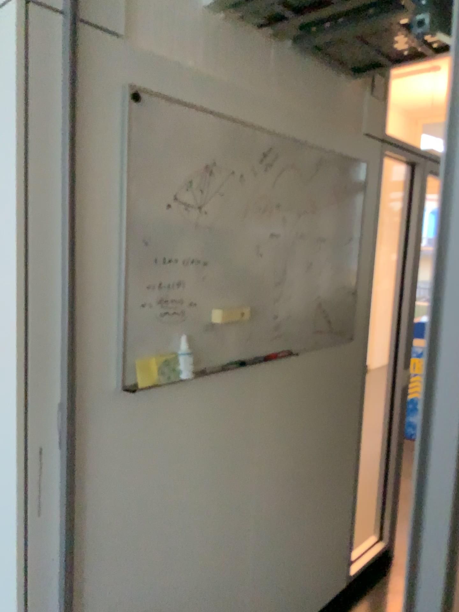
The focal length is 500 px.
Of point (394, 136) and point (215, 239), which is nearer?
point (215, 239)

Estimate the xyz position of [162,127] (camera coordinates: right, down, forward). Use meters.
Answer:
(-0.17, -0.44, 1.29)

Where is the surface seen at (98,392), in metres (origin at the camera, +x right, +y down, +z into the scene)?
(-0.33, 0.23, 1.25)

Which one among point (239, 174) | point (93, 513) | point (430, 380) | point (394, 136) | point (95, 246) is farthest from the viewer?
point (394, 136)

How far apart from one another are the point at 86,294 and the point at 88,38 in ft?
1.90

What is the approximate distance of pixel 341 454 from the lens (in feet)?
7.48

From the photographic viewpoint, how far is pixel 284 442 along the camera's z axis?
6.21ft

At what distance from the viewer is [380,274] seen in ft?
11.3

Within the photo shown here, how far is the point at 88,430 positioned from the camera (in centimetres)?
124

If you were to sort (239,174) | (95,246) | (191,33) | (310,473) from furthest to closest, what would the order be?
(310,473), (239,174), (191,33), (95,246)

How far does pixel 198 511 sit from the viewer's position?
5.19ft

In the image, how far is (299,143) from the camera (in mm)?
1737

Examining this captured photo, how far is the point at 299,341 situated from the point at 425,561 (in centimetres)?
136

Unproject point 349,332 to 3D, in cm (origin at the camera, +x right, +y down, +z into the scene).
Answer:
(52, 14, 215)

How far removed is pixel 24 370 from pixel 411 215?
2.10m

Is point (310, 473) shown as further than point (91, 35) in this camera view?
Yes

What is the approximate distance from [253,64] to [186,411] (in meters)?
1.09

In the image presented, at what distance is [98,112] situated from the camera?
1170mm

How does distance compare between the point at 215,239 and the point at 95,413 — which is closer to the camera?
the point at 95,413

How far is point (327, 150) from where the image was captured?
1877mm

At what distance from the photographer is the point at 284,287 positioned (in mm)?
1749

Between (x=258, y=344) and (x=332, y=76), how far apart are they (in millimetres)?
1061

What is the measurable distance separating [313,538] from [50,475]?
1387mm
